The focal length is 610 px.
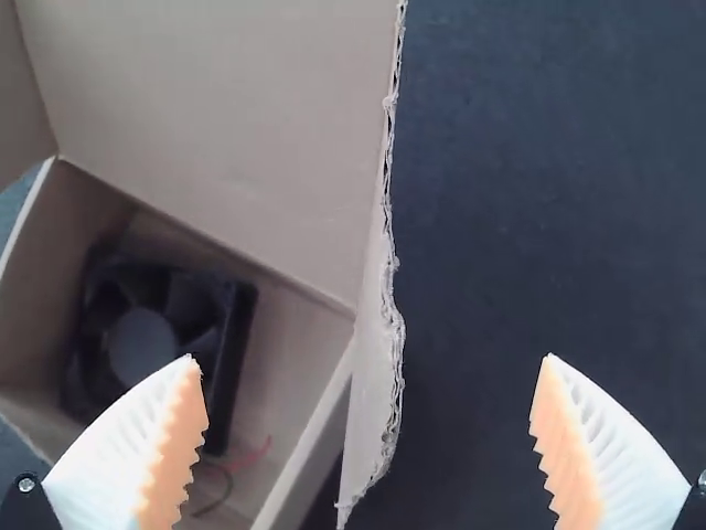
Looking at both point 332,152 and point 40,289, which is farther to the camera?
point 40,289

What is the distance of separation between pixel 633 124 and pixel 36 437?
13.90 inches

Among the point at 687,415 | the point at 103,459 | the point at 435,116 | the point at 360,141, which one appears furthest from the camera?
the point at 435,116

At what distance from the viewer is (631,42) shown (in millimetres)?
312

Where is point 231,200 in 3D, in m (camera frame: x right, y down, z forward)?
(-0.046, -0.027, 0.208)

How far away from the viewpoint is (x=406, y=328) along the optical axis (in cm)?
30.2

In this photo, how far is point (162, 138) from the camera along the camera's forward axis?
0.203m

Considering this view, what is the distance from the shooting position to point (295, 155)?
0.177 m

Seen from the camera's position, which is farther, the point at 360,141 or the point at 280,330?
the point at 280,330

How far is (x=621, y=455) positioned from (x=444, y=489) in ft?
0.638

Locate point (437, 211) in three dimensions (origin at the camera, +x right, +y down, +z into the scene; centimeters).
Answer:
(3.9, -3.4, 31.0)

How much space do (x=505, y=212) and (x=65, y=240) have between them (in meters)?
0.229

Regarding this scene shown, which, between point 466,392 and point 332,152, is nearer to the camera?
point 332,152

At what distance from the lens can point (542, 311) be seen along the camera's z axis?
29.3 cm

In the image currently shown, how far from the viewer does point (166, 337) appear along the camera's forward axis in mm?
286

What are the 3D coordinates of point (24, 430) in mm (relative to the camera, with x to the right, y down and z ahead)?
(-157, 71, 234)

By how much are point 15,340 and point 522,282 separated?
26.5 cm

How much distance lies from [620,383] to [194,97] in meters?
0.238

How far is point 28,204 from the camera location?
247mm

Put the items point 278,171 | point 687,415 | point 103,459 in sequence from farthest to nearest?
1. point 687,415
2. point 278,171
3. point 103,459

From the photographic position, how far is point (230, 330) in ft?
0.948

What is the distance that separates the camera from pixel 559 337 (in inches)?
11.39

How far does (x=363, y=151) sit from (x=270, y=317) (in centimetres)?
16.3
